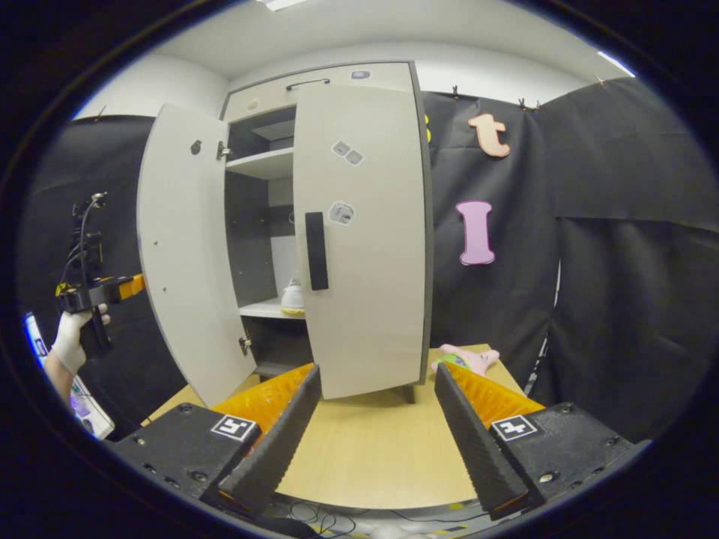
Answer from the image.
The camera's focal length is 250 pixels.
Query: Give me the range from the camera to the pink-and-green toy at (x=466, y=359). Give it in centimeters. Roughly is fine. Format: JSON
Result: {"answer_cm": 71}
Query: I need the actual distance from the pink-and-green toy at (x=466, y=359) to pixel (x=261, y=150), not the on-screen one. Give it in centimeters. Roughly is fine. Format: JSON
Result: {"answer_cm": 106}
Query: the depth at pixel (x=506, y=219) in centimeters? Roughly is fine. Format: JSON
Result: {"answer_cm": 91}
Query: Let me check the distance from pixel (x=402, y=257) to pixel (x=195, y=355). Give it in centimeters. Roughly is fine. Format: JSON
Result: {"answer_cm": 51}
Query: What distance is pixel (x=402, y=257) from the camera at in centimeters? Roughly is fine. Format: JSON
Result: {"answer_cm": 47}
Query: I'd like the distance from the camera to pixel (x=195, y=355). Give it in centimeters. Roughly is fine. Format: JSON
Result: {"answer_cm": 40}
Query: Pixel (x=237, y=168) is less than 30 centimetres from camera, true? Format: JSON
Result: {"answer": false}
